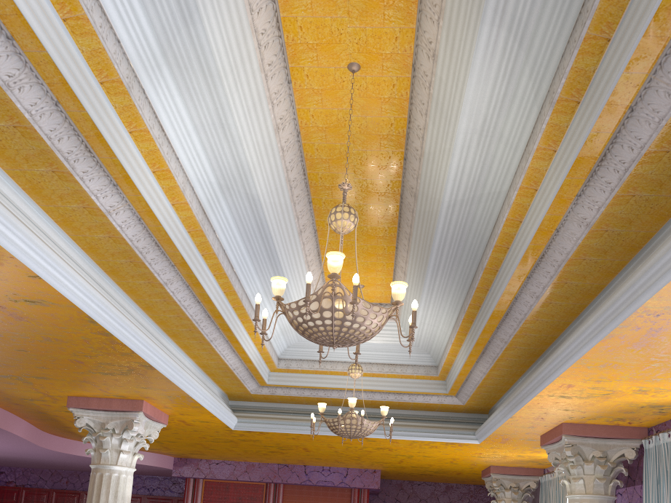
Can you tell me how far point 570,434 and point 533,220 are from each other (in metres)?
4.05

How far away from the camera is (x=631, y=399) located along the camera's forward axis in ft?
20.9

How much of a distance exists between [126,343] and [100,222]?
4.55 ft

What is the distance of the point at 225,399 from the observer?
1014 centimetres

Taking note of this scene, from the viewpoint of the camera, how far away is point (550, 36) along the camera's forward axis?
3787 mm

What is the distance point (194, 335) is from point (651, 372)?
4737 millimetres

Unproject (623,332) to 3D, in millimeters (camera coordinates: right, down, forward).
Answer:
(2107, 580, 4588)

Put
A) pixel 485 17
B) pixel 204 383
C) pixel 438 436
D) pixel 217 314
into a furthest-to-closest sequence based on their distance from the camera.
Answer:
pixel 438 436
pixel 204 383
pixel 217 314
pixel 485 17

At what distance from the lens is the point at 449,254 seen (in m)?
6.38

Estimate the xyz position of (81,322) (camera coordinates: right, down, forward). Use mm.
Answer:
(-2120, 581, 5220)

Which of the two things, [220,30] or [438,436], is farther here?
[438,436]

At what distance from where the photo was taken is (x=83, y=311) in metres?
4.96

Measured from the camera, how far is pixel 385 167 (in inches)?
238

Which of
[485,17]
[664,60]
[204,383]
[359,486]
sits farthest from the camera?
[359,486]

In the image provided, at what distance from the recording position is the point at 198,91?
178 inches

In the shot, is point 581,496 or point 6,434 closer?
point 581,496

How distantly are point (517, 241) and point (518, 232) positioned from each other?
89 millimetres

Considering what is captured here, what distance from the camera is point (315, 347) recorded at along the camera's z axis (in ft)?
30.9

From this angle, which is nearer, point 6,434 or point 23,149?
point 23,149

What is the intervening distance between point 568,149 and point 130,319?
13.1 ft

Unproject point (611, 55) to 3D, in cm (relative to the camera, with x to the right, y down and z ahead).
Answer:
(135, -91, 342)

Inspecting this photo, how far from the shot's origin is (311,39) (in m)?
4.78

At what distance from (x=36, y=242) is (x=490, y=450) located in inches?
322
